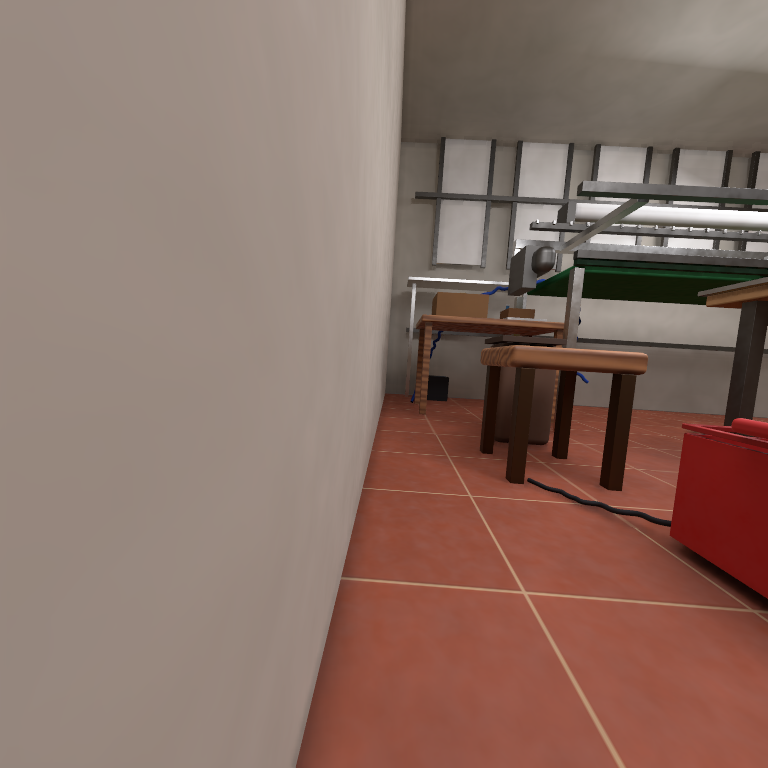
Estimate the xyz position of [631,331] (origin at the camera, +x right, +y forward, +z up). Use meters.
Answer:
(2.912, 3.720, 0.618)

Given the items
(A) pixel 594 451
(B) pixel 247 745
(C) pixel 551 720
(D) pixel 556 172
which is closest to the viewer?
(B) pixel 247 745

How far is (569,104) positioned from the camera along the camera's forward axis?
2.970 metres

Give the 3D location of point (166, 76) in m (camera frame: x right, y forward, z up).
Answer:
(-0.065, 0.095, 0.092)

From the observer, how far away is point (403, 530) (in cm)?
78.8

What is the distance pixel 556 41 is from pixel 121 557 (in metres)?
3.786

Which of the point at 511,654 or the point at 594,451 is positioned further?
the point at 594,451

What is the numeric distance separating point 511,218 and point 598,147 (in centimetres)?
117.8

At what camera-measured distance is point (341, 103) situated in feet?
1.117

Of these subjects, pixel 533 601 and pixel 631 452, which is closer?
pixel 533 601

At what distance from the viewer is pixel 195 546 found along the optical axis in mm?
125

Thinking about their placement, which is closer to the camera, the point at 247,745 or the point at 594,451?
the point at 247,745

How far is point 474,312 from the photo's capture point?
2.592 meters

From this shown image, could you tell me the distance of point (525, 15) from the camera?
2.240m

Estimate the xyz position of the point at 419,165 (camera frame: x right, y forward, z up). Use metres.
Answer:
(0.409, 3.640, 2.516)

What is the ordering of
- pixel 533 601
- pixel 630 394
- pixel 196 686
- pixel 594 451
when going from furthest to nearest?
1. pixel 594 451
2. pixel 630 394
3. pixel 533 601
4. pixel 196 686

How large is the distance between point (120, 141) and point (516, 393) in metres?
1.197

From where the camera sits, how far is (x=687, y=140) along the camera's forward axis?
131.10 inches

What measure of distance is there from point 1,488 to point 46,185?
6.1 centimetres

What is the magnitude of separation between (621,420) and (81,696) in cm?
138.4

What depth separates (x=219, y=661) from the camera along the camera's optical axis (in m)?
0.151

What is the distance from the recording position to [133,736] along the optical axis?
0.099 metres

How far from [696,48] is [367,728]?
4.291 m
